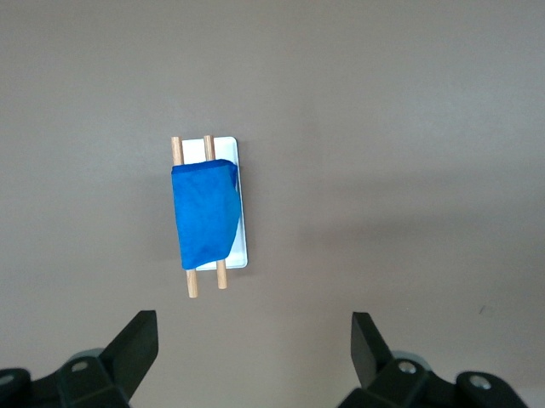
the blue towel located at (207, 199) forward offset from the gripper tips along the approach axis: 324 mm
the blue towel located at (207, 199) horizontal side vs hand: left
